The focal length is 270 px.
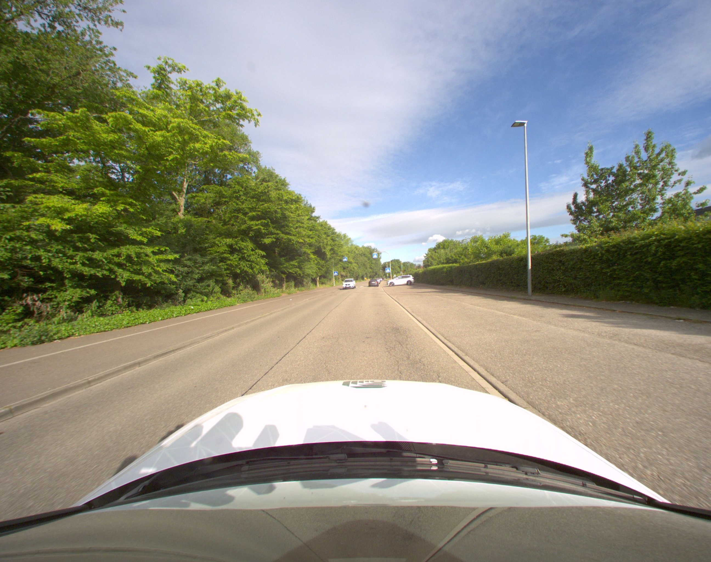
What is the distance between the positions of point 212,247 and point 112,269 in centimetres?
893

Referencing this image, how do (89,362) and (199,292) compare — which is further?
(199,292)

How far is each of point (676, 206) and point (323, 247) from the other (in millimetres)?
38518

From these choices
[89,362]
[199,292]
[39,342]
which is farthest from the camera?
[199,292]

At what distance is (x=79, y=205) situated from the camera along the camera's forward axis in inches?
330

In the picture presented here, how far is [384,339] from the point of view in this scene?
646 centimetres

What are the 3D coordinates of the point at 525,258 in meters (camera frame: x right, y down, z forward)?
(9.02, -1.10, 14.53)

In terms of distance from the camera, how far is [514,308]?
968 cm

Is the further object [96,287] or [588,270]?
[96,287]

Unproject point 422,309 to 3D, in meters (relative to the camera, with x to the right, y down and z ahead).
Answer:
(2.64, 1.25, 11.38)

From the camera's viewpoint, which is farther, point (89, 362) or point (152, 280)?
point (152, 280)

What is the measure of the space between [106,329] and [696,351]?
14.5 m

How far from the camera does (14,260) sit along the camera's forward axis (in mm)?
7649

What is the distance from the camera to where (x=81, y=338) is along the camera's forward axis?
7671 mm

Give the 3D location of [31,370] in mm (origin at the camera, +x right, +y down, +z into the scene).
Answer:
(-6119, 1662, 4953)

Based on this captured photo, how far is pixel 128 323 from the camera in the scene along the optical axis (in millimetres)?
9718

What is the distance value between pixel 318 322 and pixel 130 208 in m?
8.56

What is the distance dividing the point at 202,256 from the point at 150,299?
17.8ft

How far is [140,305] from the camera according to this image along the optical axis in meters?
14.7

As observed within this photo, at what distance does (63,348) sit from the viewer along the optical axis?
656cm

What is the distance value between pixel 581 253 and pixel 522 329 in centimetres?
698

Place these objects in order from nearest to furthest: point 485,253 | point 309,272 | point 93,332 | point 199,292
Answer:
point 93,332
point 199,292
point 485,253
point 309,272

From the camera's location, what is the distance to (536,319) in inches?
289
